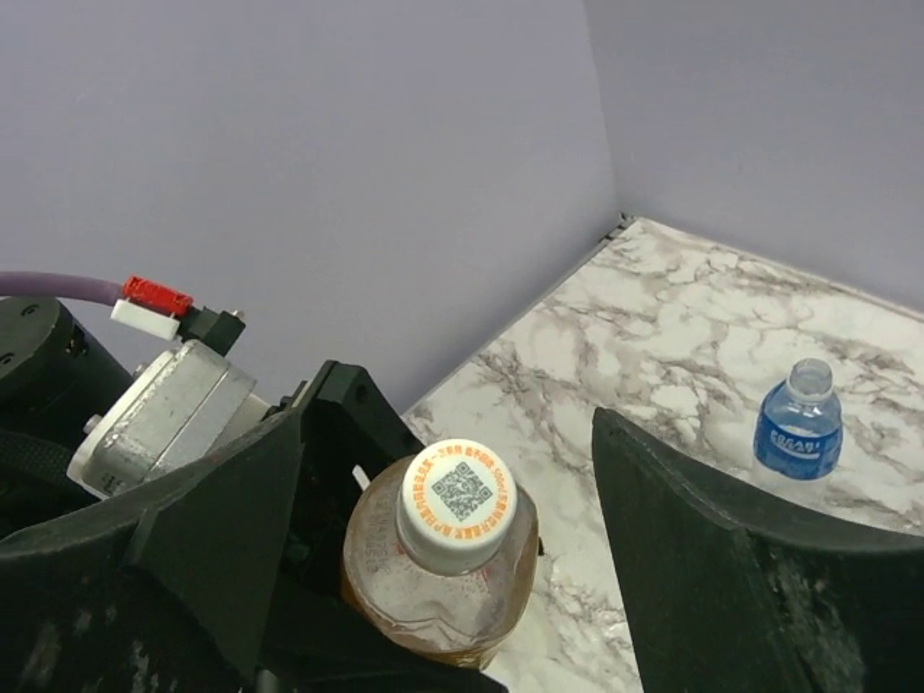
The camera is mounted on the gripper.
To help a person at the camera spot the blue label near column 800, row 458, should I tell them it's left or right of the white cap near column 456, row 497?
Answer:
right
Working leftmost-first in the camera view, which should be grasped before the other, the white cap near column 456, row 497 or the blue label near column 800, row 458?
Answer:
the white cap
